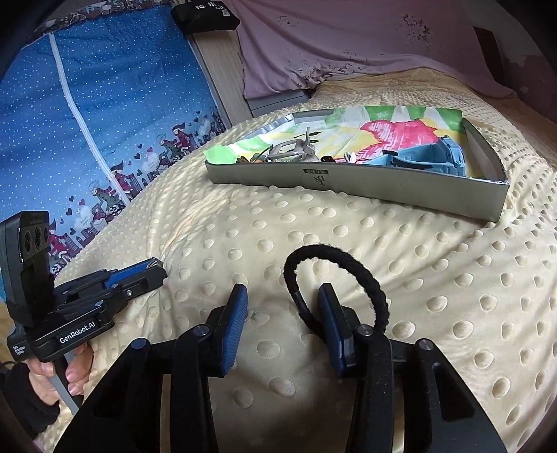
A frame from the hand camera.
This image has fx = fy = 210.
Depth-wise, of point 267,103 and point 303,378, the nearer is point 303,378.
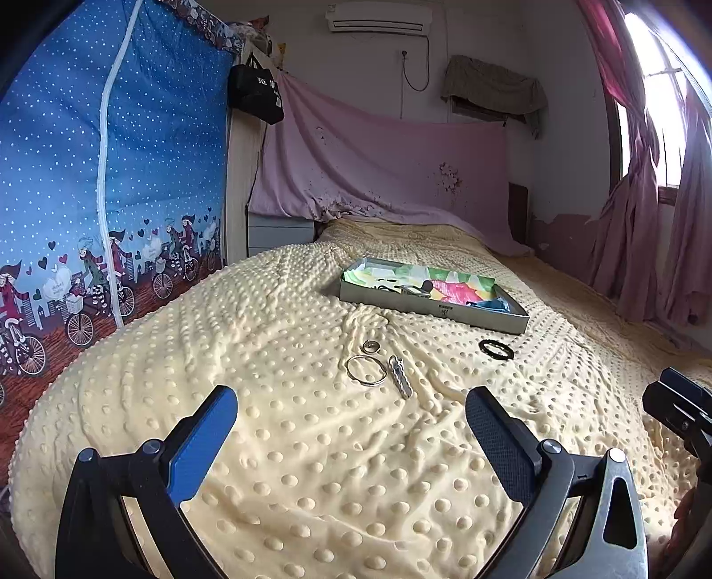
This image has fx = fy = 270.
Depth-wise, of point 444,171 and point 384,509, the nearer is point 384,509.
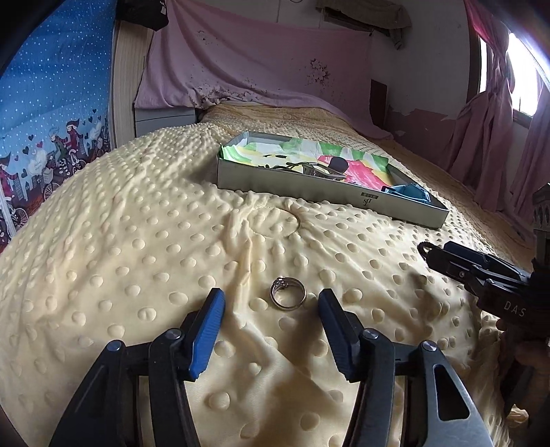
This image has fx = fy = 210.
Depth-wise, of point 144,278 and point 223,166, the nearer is point 144,278.
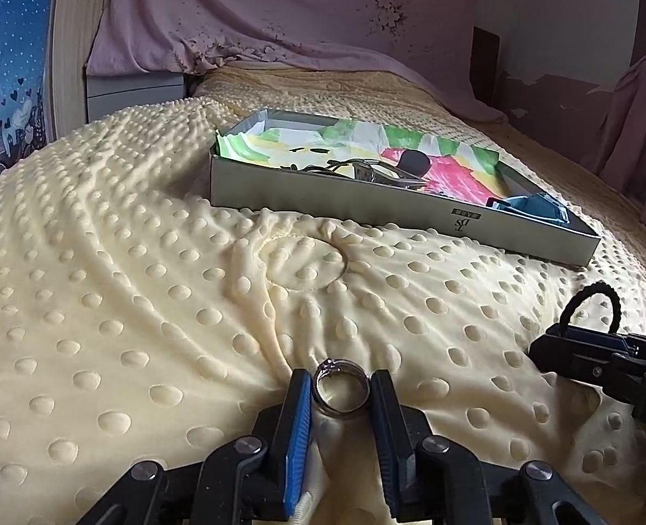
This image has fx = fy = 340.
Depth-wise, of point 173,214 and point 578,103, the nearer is point 173,214.
